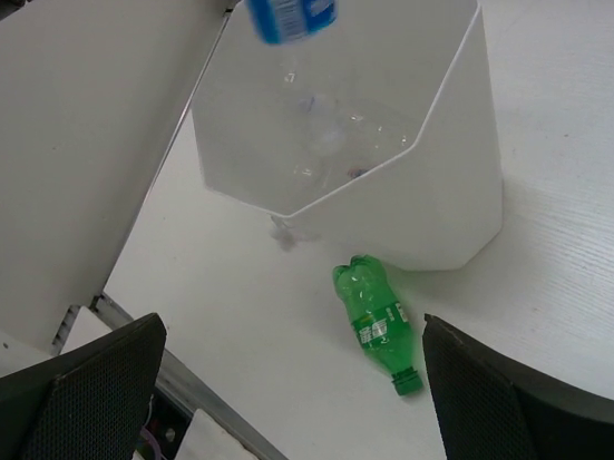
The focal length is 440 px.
<question>Which direction, left or right, aligns the end effector with the green bottle?</question>
<answer>Right</answer>
<question>After a 40 centimetres push forward along its pointing axis, is the end effector still shy of the green bottle?</question>
<answer>No</answer>
